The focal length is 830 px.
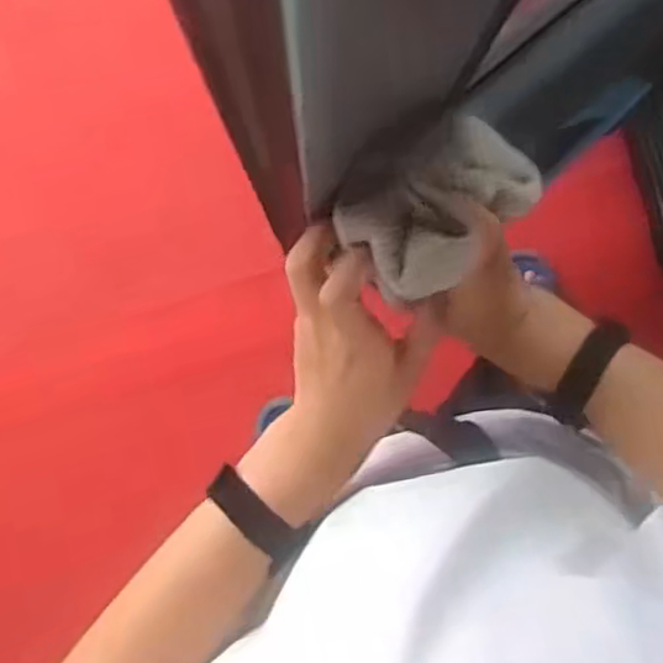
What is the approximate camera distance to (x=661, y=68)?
1.225 meters

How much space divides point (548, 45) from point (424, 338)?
0.296m

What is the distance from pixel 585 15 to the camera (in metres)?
0.647

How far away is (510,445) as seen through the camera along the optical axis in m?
0.567

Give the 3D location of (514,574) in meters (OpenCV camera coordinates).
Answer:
(0.085, 0.113, 0.385)

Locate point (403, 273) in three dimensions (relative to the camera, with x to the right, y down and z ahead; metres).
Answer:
(0.038, -0.031, 0.434)

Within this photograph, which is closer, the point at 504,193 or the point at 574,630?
the point at 574,630

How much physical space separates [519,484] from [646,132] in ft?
2.935

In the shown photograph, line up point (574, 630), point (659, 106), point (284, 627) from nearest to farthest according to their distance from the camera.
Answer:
1. point (574, 630)
2. point (284, 627)
3. point (659, 106)

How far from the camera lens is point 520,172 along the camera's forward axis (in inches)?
18.43

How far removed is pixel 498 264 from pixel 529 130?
0.748 feet

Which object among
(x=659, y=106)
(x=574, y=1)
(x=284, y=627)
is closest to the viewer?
(x=284, y=627)

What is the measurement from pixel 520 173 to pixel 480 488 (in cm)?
18.6

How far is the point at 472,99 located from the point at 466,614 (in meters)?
0.416

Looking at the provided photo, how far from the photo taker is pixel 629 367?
0.522 m

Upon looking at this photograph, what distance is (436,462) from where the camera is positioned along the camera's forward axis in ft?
1.831

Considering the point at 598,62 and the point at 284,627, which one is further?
the point at 598,62

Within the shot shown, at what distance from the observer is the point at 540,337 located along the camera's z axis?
537mm

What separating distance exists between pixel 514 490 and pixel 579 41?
38.8cm

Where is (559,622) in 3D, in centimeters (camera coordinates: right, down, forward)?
(9.0, 11.4, 32.5)

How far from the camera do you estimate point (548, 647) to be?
1.017 feet

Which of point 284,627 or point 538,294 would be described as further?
point 538,294

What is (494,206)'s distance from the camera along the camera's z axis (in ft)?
1.503
